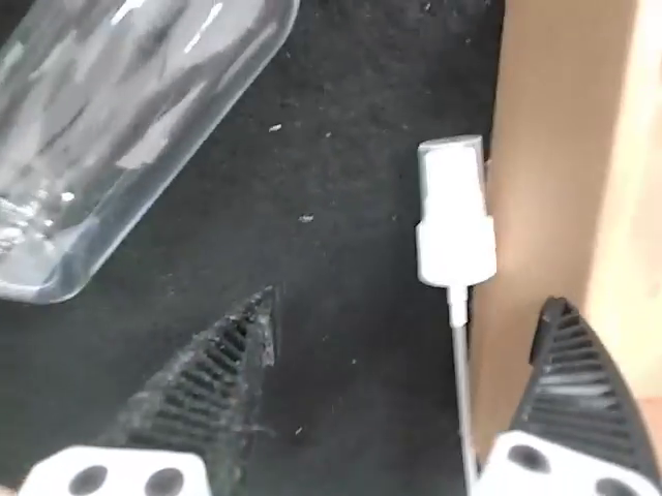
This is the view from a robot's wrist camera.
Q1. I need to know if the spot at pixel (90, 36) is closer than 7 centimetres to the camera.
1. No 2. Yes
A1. 1. No

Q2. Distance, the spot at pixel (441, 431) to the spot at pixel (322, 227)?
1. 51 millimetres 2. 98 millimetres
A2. 2. 98 millimetres

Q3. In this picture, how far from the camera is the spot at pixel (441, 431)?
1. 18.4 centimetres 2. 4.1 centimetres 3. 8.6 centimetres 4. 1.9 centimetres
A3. 1. 18.4 centimetres

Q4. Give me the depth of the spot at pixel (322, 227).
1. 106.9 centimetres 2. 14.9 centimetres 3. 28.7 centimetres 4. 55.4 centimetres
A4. 2. 14.9 centimetres

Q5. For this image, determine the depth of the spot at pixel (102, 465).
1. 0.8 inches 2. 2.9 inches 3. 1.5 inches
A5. 2. 2.9 inches

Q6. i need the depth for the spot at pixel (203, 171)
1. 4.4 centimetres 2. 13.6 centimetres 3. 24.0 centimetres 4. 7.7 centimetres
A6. 2. 13.6 centimetres

